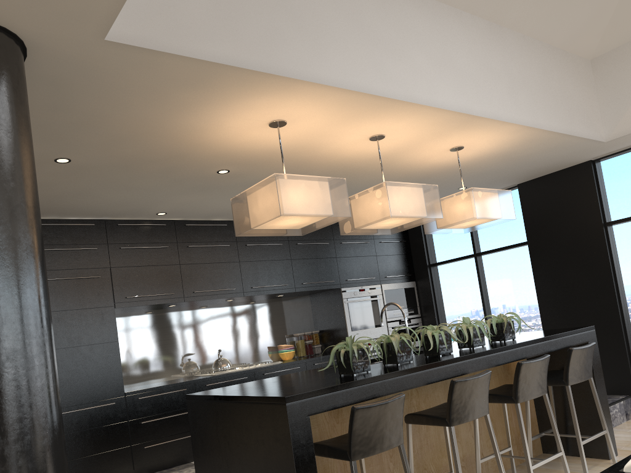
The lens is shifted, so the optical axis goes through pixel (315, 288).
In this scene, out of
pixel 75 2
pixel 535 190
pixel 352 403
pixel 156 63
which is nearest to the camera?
pixel 75 2

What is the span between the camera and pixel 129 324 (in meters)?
6.01

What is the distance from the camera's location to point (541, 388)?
12.5 ft

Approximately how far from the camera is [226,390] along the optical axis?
3.41 metres

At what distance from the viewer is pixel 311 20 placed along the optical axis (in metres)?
3.11

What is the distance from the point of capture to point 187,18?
8.58 feet

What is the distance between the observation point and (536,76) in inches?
180

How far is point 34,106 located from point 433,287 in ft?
19.2

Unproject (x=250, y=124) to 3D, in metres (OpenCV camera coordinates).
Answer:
(-0.42, -1.06, 3.51)

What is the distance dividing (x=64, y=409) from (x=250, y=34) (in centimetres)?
368

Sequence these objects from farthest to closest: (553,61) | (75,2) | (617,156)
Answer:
(617,156) > (553,61) > (75,2)

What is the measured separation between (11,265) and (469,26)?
360 cm

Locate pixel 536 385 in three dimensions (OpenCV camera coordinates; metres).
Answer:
(1.53, 0.67, 3.76)

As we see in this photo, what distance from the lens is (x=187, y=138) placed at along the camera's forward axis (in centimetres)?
359

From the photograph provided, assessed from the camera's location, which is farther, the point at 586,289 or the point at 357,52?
the point at 586,289

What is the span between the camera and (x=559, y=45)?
486 centimetres

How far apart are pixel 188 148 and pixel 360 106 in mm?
1216

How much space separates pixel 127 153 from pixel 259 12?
1.39m

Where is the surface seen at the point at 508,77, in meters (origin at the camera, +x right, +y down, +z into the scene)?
(1.52, -1.67, 4.30)

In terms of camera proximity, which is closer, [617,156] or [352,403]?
[352,403]

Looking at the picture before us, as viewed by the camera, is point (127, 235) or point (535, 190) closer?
point (127, 235)

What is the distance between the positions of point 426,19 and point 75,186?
2.88 m

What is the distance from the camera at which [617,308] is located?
5699 millimetres
